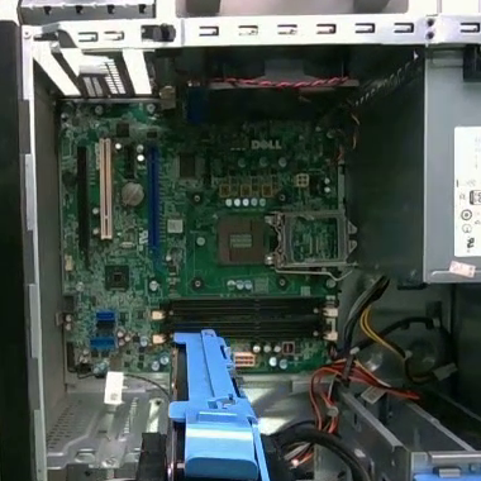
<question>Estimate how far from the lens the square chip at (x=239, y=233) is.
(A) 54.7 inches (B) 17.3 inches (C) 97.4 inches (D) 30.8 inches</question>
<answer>(B)</answer>
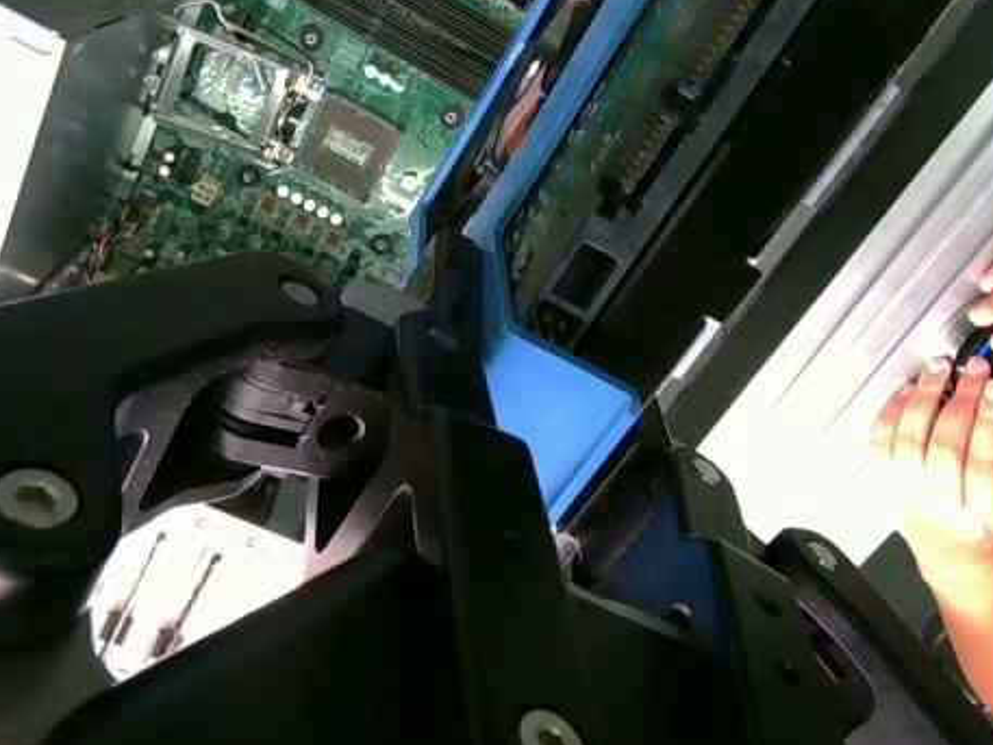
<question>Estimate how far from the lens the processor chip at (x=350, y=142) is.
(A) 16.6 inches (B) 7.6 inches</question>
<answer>(A)</answer>
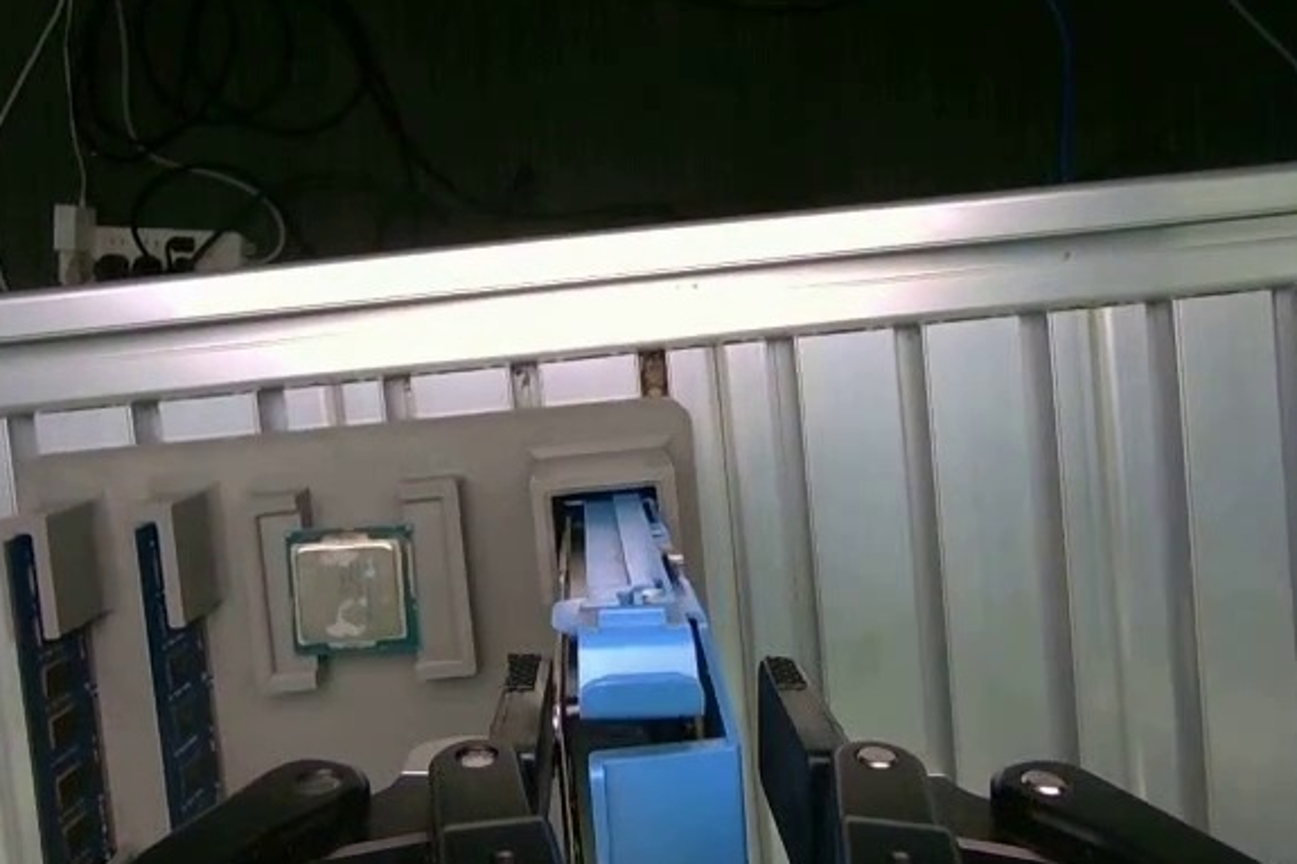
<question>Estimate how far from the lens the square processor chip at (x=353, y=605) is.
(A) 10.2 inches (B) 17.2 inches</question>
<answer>(A)</answer>
